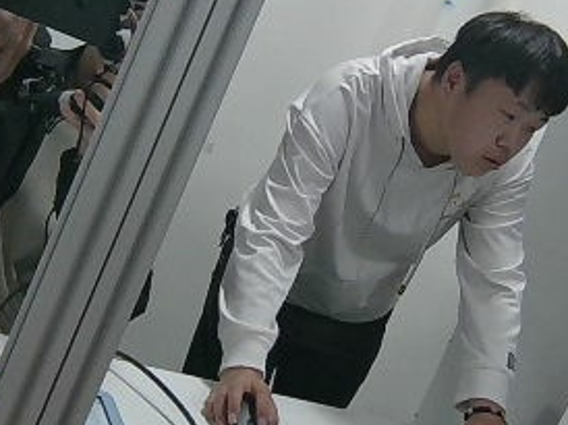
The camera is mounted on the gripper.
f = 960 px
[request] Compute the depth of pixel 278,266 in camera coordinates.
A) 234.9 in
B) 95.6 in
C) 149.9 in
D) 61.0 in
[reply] D) 61.0 in
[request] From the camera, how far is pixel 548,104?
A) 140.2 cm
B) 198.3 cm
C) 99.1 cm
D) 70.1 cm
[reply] A) 140.2 cm
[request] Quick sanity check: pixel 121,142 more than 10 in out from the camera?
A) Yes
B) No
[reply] A) Yes
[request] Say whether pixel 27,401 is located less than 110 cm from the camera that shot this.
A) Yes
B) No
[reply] A) Yes
